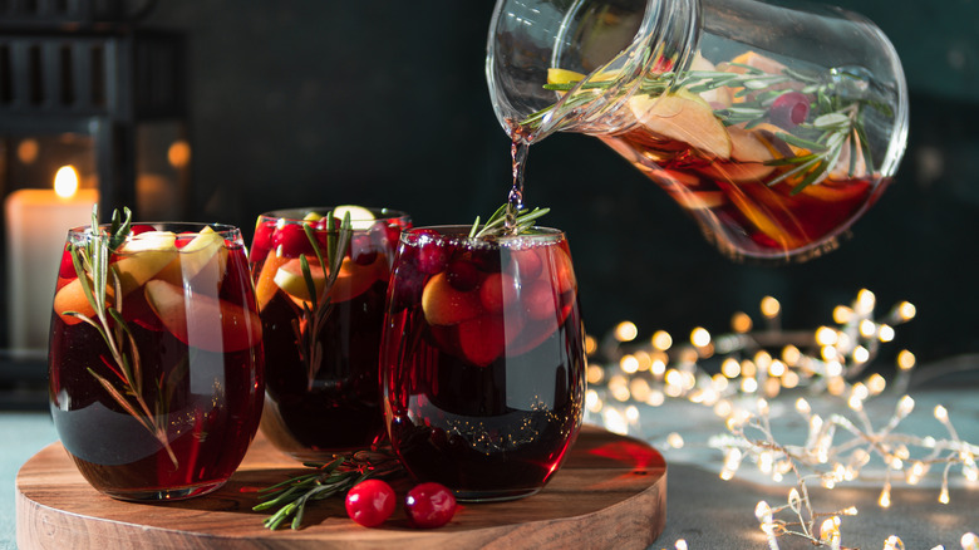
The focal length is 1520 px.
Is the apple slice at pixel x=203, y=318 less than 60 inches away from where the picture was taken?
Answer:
yes
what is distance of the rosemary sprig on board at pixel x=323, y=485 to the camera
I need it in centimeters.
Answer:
66.5 centimeters
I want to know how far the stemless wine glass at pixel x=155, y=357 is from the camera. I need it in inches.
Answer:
24.9 inches
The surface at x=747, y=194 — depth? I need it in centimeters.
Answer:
72.7 centimeters
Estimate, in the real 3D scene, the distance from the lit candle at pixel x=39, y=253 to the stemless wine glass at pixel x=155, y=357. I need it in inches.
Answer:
14.2 inches
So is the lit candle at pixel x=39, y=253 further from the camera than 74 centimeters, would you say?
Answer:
yes
